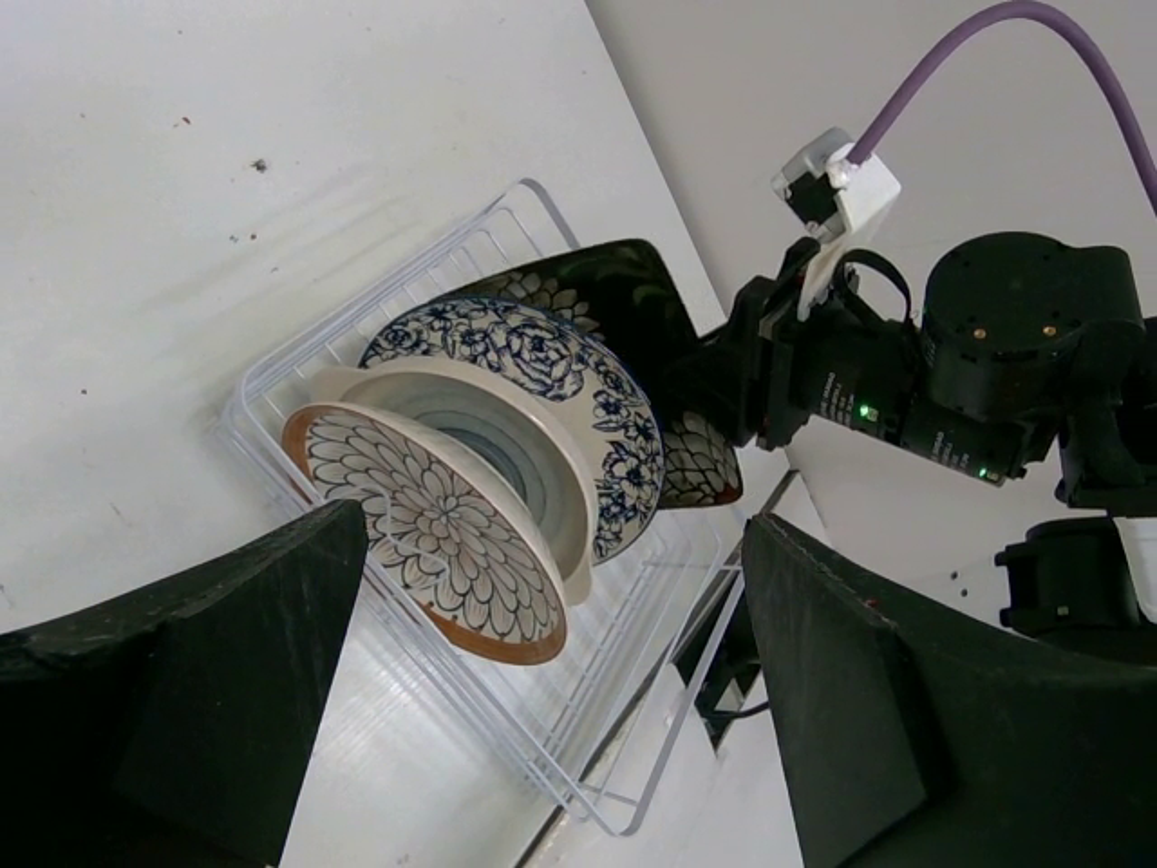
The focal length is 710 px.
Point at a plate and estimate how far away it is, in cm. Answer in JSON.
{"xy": [456, 537], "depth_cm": 44.1}
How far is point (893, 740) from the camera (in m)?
0.077
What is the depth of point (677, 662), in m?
0.734
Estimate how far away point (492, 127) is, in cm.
69.4
